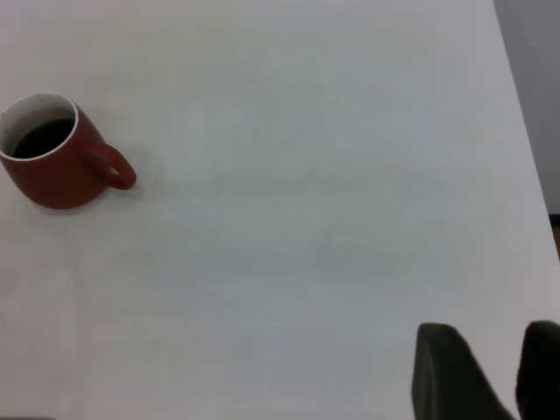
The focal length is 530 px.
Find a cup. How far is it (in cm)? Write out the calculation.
Location: (52, 171)
Endpoints: (21, 191), (94, 125)
Span in the image = √((94 − 21)² + (191 − 125)²) = 98 px
Physical span ≈ 10.0 cm
Distance = focal length × physical span / span in the image = 530 × 10.0 / 98 = 54.1 cm
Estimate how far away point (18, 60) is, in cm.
66.2
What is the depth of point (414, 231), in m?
0.53
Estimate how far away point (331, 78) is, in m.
0.64
